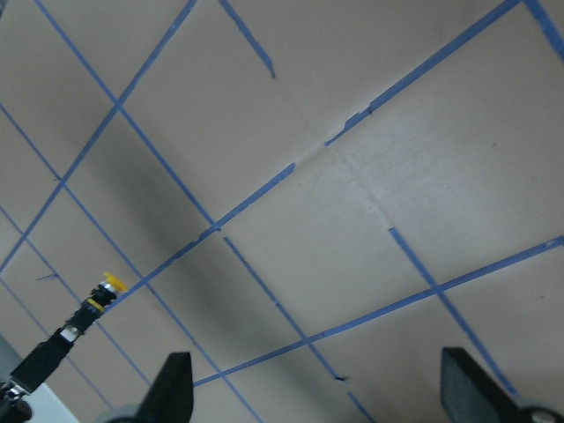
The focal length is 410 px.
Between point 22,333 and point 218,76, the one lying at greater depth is point 22,333.
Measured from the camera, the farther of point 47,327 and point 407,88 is point 47,327.
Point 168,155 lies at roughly 0.629 meters from the camera.
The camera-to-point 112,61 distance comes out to 0.592 meters.
